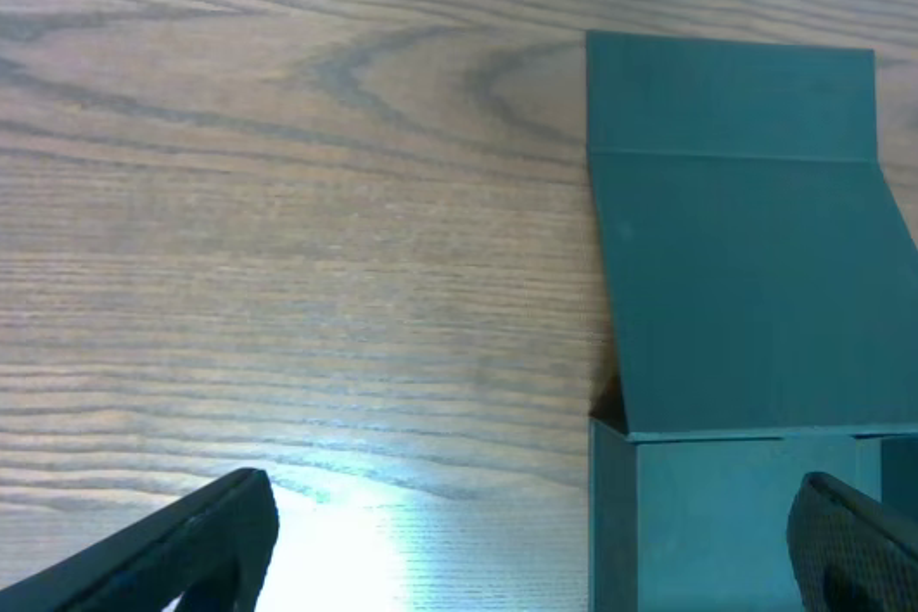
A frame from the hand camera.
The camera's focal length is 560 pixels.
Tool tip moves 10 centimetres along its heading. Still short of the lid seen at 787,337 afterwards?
yes
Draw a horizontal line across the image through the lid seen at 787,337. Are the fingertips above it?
No.
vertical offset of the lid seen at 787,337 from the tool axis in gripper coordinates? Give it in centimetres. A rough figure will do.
The up/down offset of the lid seen at 787,337 from the tool axis, in the end effector's frame, is 8 centimetres down.
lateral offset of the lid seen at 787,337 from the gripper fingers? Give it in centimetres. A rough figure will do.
The horizontal offset in the image from the tool tip to the lid seen at 787,337 is 14 centimetres to the right.
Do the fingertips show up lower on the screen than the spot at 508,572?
No.
